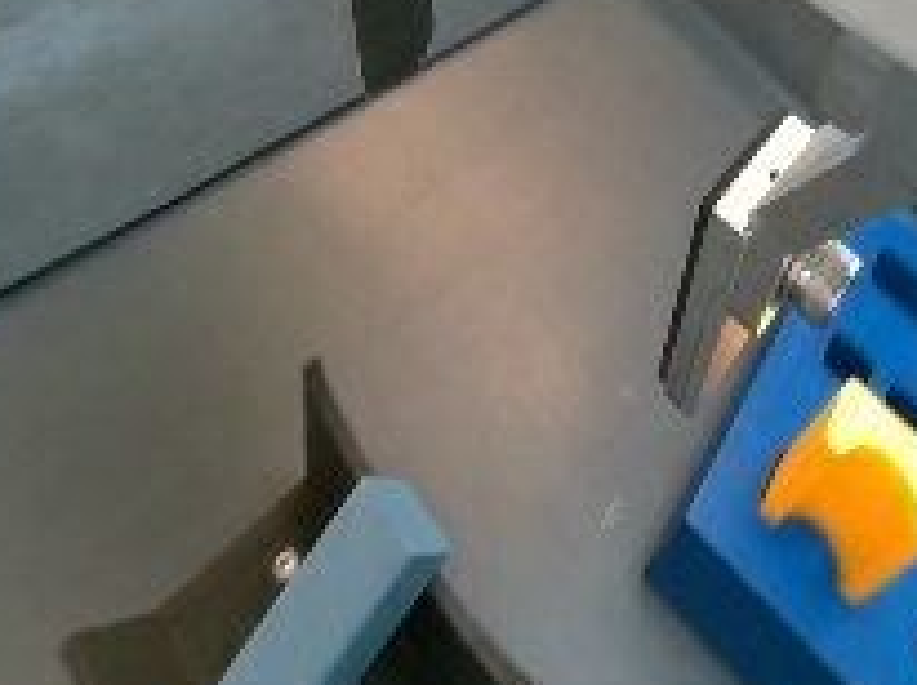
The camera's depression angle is 55°.
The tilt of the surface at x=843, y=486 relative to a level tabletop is 88°.
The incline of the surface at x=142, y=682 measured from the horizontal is 52°.
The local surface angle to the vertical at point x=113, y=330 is 90°.
